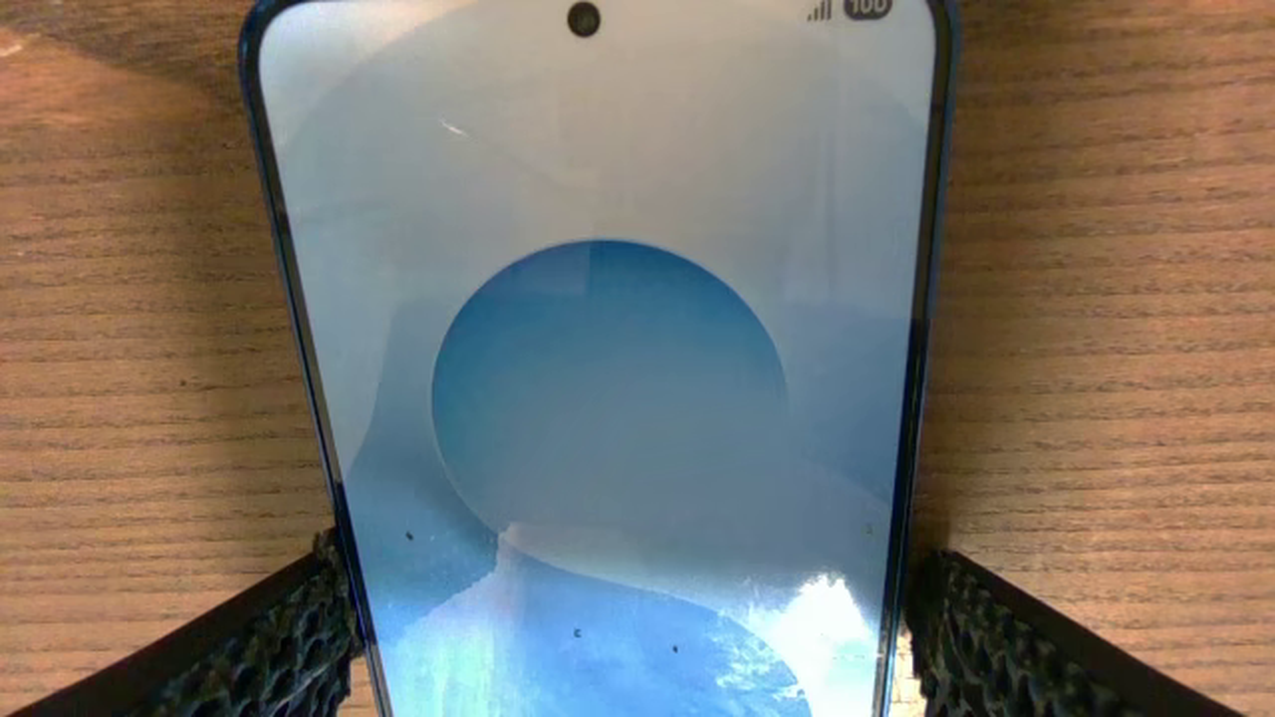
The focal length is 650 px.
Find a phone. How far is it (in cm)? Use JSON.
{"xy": [604, 190], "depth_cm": 7.4}
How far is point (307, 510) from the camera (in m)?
0.095
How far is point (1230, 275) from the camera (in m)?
0.081
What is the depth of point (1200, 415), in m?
0.087
